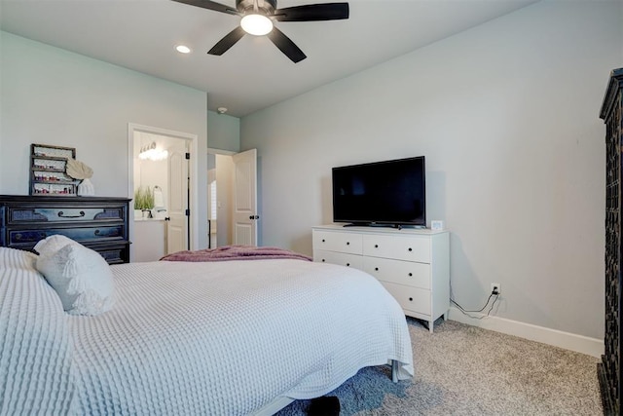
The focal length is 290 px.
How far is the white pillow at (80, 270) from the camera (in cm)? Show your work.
Opposite edges: (51, 235), (103, 313)
Actual size ≈ 34.5 cm
Apparent size = √((103 − 51)² + (313 − 235)²) = 94 px
Depth = focal length × actual size / apparent size = 290 × 34.5 / 94 = 106.4 cm
